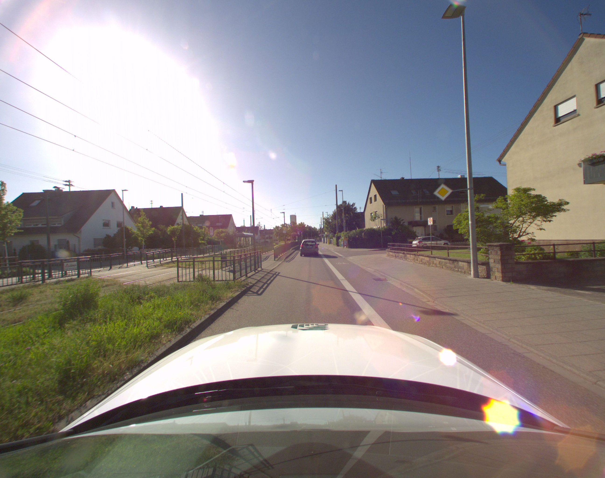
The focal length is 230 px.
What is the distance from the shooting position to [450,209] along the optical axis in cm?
3322

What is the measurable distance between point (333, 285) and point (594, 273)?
7709 millimetres

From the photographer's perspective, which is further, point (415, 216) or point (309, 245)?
point (415, 216)

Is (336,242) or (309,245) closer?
(309,245)

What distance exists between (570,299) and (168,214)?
188 feet

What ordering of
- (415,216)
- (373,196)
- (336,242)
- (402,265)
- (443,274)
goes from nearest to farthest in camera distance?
(443,274), (402,265), (415,216), (373,196), (336,242)

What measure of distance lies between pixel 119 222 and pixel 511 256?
4383cm

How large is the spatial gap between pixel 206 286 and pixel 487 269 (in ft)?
27.5

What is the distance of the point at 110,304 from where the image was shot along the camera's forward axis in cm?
425

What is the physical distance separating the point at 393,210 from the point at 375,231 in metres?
4.78

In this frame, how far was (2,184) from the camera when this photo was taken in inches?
603

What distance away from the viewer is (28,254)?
23.4m

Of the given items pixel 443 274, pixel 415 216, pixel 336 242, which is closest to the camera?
pixel 443 274

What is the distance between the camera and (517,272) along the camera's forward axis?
21.7ft

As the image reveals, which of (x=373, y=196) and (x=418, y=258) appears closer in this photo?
(x=418, y=258)

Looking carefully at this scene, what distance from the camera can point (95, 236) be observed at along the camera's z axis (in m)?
30.0

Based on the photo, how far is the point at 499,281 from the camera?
647 cm

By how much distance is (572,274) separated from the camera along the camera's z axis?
6.66m

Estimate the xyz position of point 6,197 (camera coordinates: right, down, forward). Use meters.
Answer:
(-20.46, -2.73, 15.44)

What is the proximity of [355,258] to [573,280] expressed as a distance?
444 inches

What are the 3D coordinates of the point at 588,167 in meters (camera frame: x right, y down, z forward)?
(13.31, -3.28, 10.69)

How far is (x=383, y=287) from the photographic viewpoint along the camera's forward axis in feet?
22.9

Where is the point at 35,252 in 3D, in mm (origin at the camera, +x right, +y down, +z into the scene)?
(-28959, 1612, 24195)
